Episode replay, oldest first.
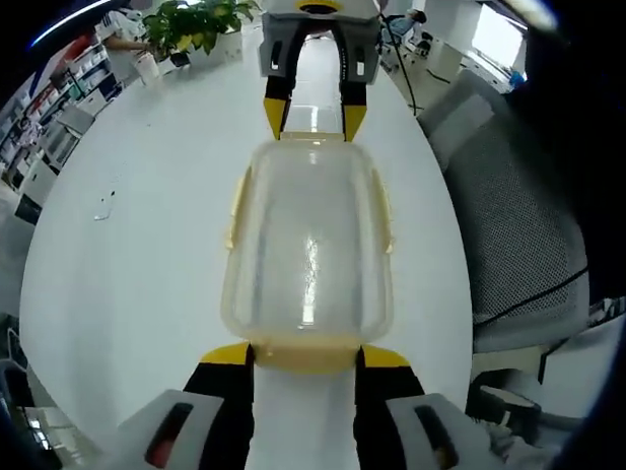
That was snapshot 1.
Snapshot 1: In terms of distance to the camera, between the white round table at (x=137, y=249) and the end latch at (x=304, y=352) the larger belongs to the white round table.
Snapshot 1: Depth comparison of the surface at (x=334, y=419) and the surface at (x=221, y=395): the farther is the surface at (x=334, y=419).
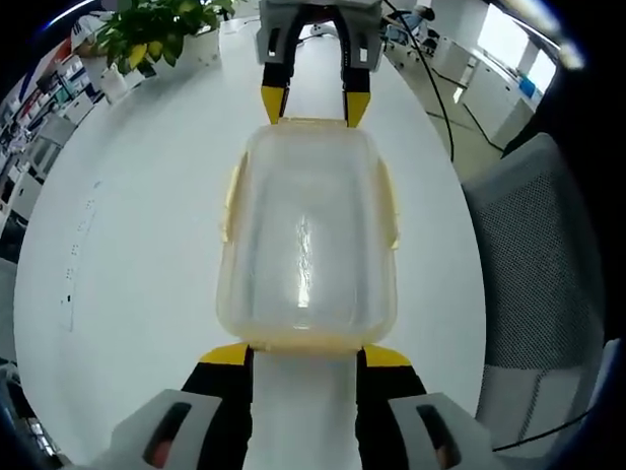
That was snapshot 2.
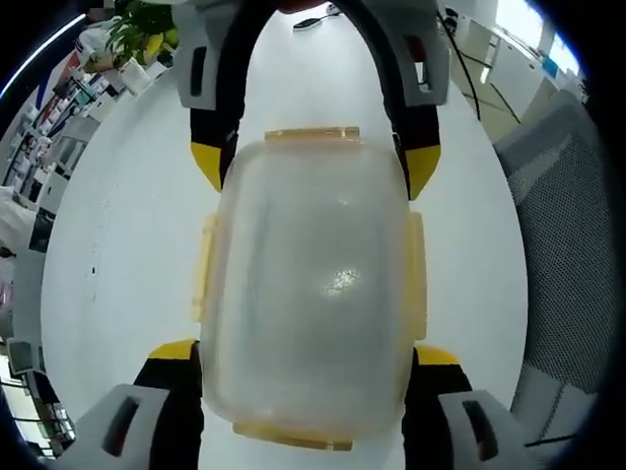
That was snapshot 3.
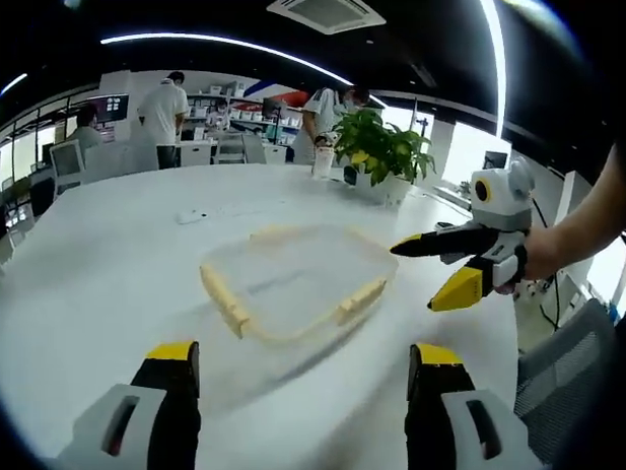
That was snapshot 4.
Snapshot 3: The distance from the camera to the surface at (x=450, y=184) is 7 inches.
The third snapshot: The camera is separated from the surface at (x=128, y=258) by 8 inches.
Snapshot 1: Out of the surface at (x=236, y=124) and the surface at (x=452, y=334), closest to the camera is the surface at (x=452, y=334).
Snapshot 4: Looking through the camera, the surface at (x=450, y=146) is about 169 inches away.
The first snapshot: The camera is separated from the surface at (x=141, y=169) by 12 inches.
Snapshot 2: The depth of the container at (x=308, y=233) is 8 inches.
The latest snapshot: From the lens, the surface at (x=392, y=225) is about 22 inches away.
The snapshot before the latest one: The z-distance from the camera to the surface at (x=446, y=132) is 8 inches.
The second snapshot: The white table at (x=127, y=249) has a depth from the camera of 8 inches.
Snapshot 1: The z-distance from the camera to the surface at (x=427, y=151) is 13 inches.
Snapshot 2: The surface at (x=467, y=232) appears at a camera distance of 9 inches.
